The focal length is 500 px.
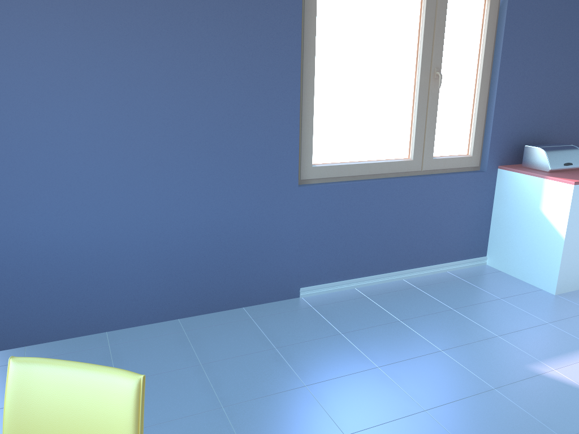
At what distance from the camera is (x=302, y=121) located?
9.55 ft

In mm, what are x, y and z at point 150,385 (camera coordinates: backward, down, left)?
(-2253, 756, 626)

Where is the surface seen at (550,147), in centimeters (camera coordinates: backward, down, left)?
(-343, -47, -179)

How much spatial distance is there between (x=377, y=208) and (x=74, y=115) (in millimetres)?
1860

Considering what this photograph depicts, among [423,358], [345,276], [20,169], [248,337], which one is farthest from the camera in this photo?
[345,276]

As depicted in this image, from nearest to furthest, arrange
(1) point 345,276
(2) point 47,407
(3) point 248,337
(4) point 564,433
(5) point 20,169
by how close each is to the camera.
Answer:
(2) point 47,407 < (4) point 564,433 < (5) point 20,169 < (3) point 248,337 < (1) point 345,276

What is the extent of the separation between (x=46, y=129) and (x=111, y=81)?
37 centimetres

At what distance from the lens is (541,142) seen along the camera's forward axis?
3705 millimetres

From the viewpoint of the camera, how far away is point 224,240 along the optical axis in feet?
9.36

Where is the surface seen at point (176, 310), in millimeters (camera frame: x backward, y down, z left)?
(-2841, 530, 642)

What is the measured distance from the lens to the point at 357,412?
209cm

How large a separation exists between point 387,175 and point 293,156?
73 cm

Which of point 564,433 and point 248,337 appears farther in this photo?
point 248,337

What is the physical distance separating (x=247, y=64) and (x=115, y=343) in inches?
63.5

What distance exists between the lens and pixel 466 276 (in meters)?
3.54

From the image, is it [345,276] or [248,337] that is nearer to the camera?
[248,337]

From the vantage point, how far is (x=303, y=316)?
9.56ft

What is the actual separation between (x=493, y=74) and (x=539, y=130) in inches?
23.7

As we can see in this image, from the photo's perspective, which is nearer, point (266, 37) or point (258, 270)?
point (266, 37)

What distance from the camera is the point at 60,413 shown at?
1.16m

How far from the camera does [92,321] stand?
8.73 ft

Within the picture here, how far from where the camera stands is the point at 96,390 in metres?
1.14

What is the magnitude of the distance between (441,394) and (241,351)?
0.98 metres
